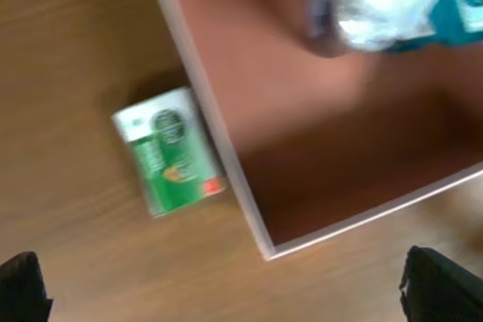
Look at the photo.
To slide the box at (x=351, y=132) away from the centre of the photo, which side of it should I push, right or left? left
Does hugging the left side of the frame give less or more clearance from the box at (x=351, y=132) than hugging the right side? more
Judged from the camera's view, is the sentence 'the green packet at (x=158, y=123) is not on the gripper's left' true or false? false
